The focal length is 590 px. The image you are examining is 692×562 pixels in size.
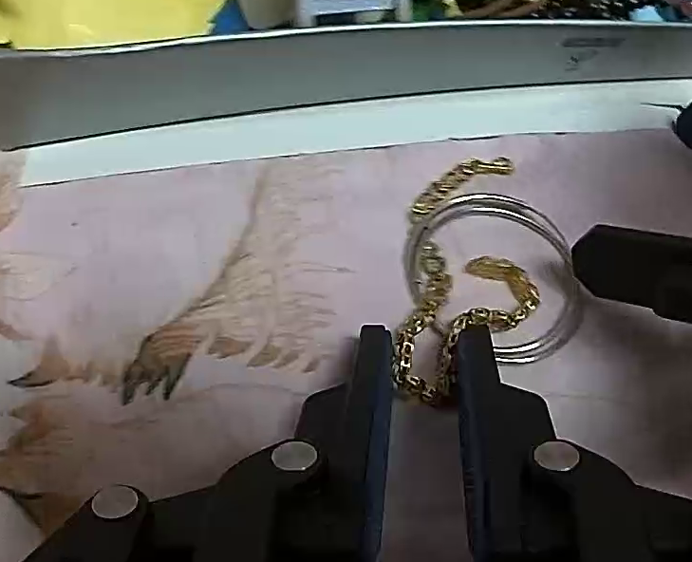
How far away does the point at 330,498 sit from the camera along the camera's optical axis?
0.254 ft

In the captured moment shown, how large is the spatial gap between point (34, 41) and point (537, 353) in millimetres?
161

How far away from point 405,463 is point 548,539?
4.5 centimetres

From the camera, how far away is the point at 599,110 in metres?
0.176

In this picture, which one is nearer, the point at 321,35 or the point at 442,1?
the point at 321,35

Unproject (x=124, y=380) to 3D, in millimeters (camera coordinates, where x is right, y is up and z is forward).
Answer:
(-46, -22, 115)

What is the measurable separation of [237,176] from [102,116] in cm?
4.1

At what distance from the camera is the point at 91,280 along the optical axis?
0.126 m

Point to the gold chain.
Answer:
(461, 315)

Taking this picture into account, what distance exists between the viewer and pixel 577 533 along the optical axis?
0.208 ft

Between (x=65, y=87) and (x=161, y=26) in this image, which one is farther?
(x=161, y=26)

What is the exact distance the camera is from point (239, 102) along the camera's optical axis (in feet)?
0.492

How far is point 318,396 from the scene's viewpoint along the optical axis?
0.100 m

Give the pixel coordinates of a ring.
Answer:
(557, 247)

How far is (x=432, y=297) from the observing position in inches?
5.31

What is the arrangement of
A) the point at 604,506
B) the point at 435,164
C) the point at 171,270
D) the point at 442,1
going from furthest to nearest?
the point at 442,1
the point at 435,164
the point at 171,270
the point at 604,506

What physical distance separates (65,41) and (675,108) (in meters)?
0.214

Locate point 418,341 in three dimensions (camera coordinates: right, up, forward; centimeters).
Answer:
(1.6, -1.3, 12.8)

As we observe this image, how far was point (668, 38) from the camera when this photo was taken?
16.1 cm
